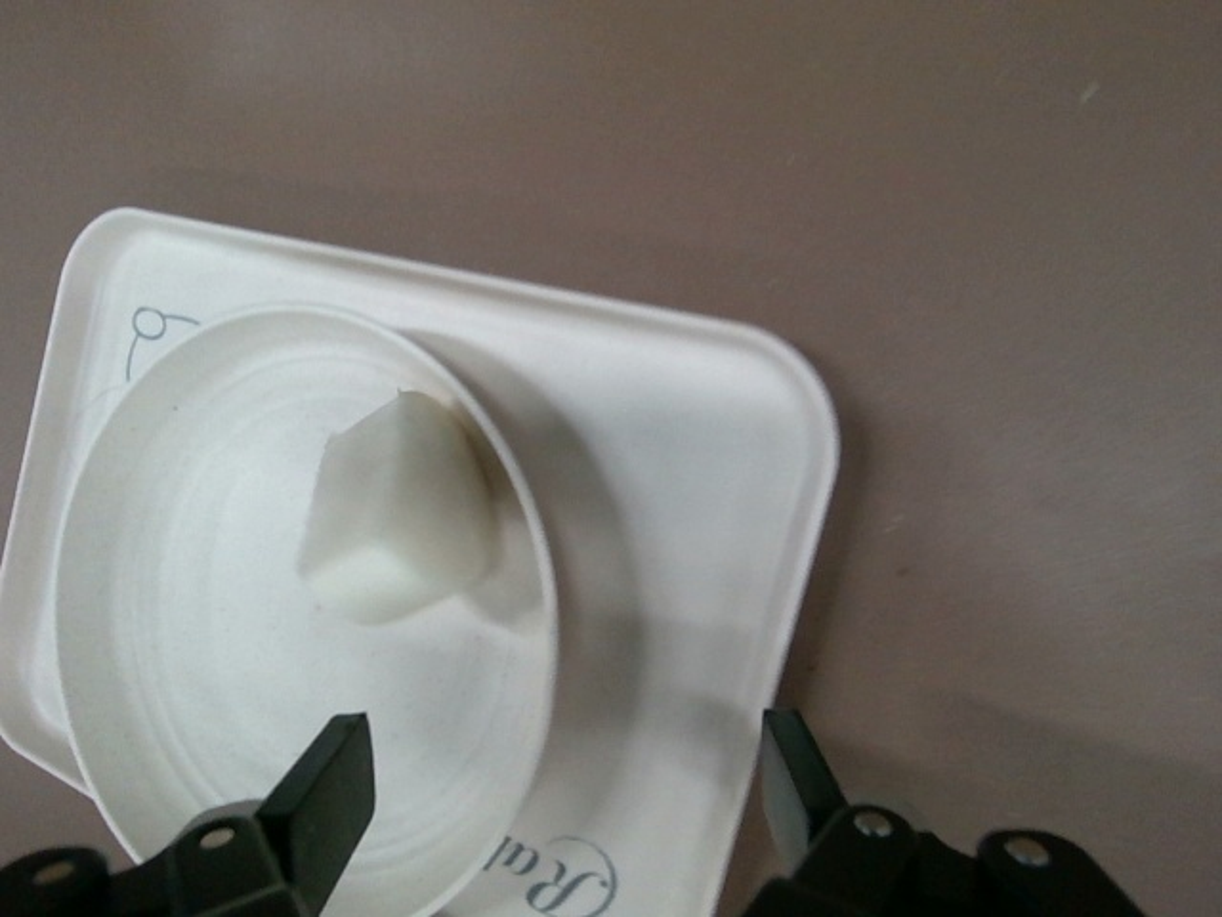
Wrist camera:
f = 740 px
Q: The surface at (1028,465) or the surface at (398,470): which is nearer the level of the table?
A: the surface at (1028,465)
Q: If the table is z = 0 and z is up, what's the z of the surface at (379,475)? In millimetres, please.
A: around 27 millimetres
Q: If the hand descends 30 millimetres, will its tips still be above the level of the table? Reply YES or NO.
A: YES
